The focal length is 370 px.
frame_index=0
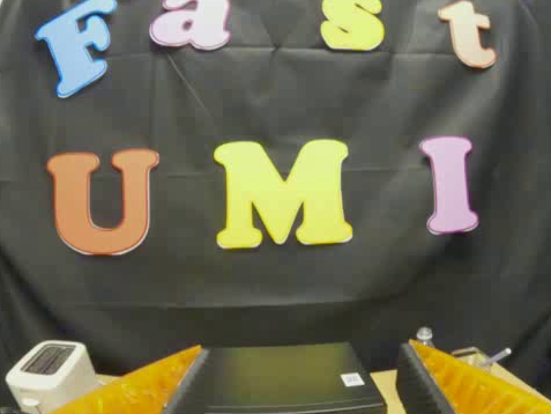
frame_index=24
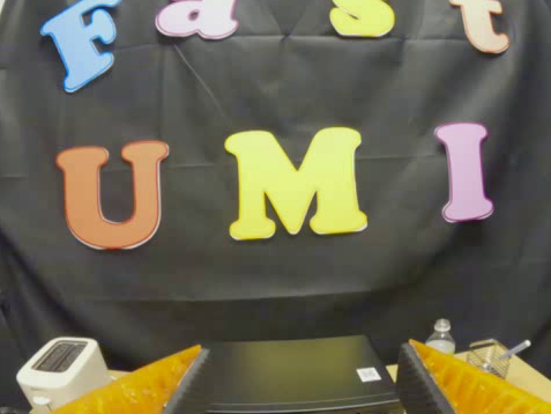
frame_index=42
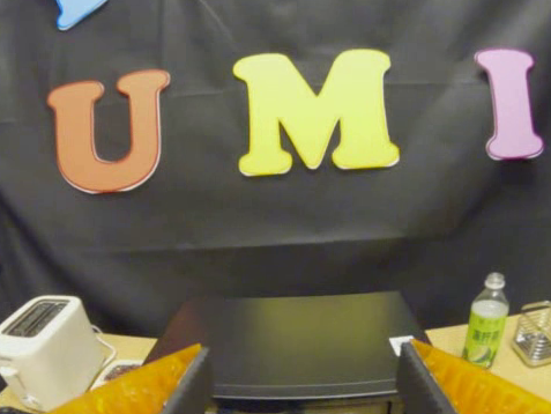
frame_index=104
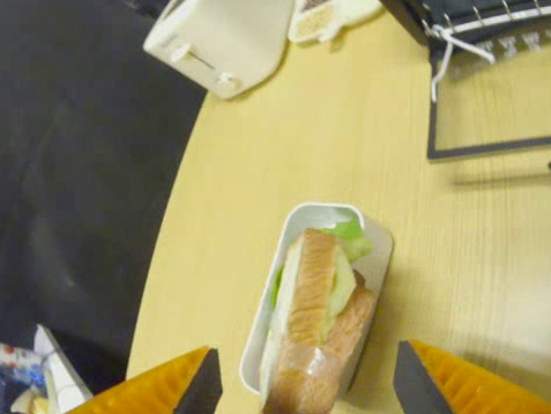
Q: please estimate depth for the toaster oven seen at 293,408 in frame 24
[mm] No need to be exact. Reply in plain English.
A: From the lens, the toaster oven seen at 293,408 in frame 24 is about 437 mm away.
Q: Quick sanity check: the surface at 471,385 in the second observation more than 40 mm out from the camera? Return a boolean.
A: true
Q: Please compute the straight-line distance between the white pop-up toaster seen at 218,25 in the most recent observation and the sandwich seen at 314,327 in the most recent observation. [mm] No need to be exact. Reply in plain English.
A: Taking depth into account, the white pop-up toaster seen at 218,25 in the most recent observation and the sandwich seen at 314,327 in the most recent observation are 412 mm apart.
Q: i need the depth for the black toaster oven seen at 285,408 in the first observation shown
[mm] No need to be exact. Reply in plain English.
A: The black toaster oven seen at 285,408 in the first observation shown lies at roughly 456 mm from the camera.
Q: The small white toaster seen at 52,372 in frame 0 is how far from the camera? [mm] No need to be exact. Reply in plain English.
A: From the lens, the small white toaster seen at 52,372 in frame 0 is about 557 mm away.
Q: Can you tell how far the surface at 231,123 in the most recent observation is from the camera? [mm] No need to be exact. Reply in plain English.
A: The surface at 231,123 in the most recent observation lies at roughly 528 mm from the camera.
